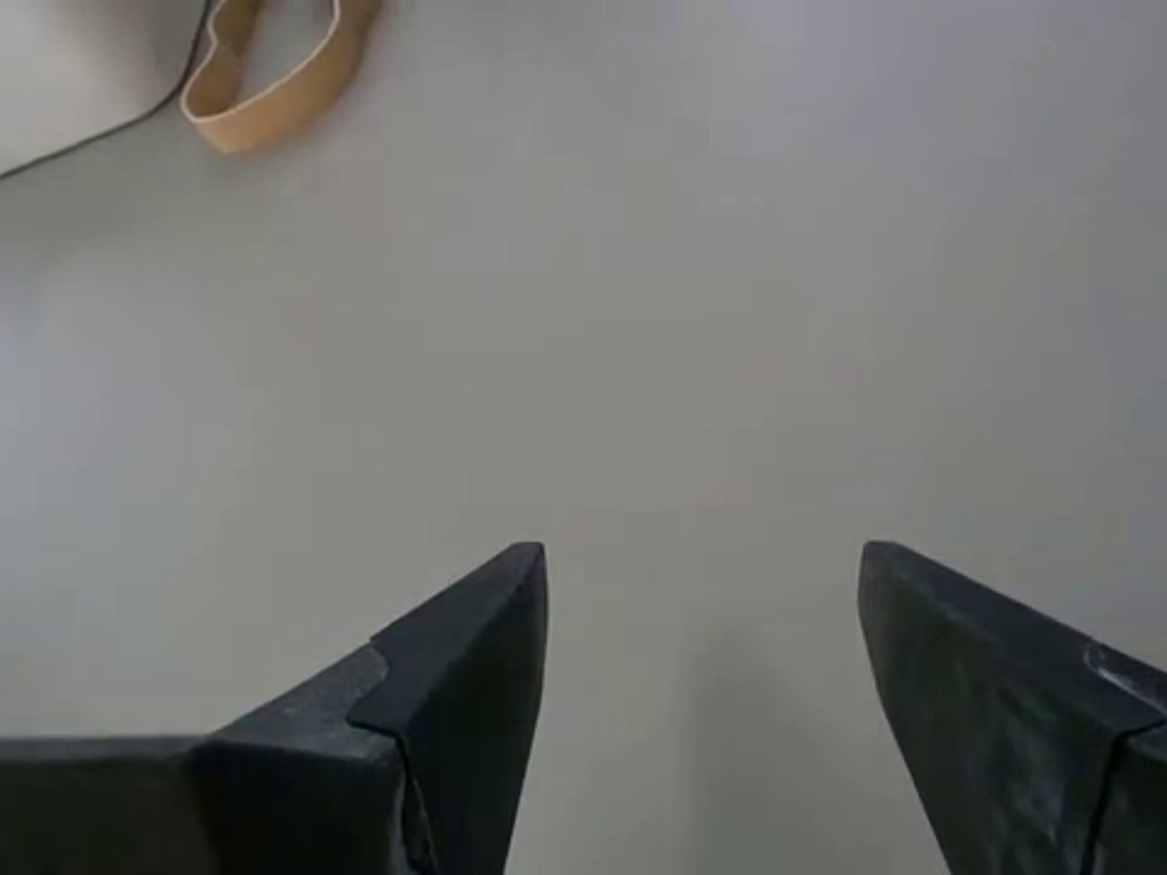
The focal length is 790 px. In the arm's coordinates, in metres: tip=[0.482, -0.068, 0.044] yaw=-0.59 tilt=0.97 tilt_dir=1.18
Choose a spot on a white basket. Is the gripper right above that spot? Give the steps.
White basket: at (42, 71)
Going straight down, the gripper lands at: (750, 673)
Gap right in the picture: about -0.246 m
Gap up in the picture: about 0.240 m
Picture right, in the arm's axes = (cos(yaw), sin(yaw)) = (cos(-0.59), sin(-0.59)) = (0.831, -0.556)
Picture up, in the arm's axes = (-sin(yaw), cos(yaw)) = (0.556, 0.831)
Move = gap right * picture right + gap up * picture up = -0.246 * (0.831, -0.556) + 0.240 * (0.556, 0.831) = (-0.071, 0.336) m
New position = tip + move = (0.482, -0.068) + (-0.071, 0.336) = (0.411, 0.268) m
Length of the move = sqrt((-0.071)^2 + 0.336^2) = 0.343 m
Lined up (within 0.02 m)? 0.343 >= 0.02, so no
